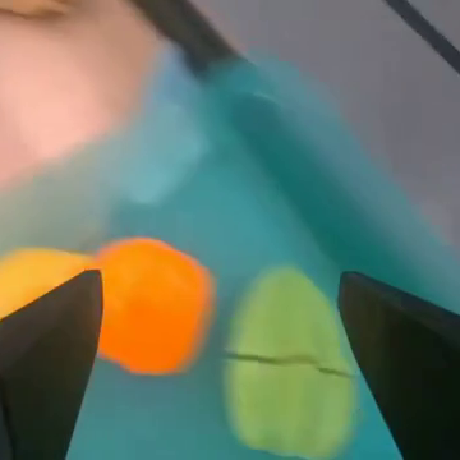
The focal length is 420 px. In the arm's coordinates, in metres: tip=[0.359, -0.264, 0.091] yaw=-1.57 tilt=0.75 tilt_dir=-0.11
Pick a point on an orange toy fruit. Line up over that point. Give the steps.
Orange toy fruit: at (157, 283)
Going straight down, the gripper lands at: (188, 326)
Error right in the picture ~ -0.012 m
Error up in the picture ~ 0.016 m
Picture right, in the arm's axes = (cos(yaw), sin(yaw)) = (cos(-1.57), sin(-1.57)) = (0.001, -1.000)
Picture up, in the arm's axes = (-sin(yaw), cos(yaw)) = (1.000, 0.001)
Move = error right * picture right + error up * picture up = -0.012 * (0.001, -1.000) + 0.016 * (1.000, 0.001) = (0.016, 0.012) m
Goal = tip + move = (0.359, -0.264) + (0.016, 0.012) = (0.375, -0.252) m
Distance to move = sqrt(0.016**2 + 0.012**2) = 0.02000 m
Lined up to begin with (within 0.02 m)? 0.02000 >= 0.02, so no
